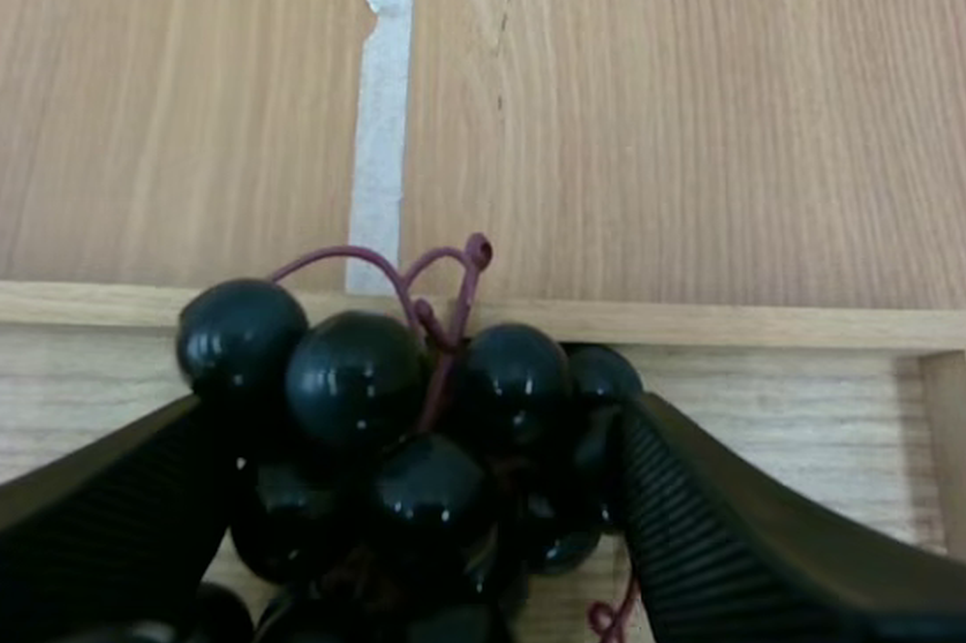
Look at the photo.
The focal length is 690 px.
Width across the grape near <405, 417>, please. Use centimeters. ~2.1 cm.
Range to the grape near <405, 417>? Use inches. ~3.9 in.
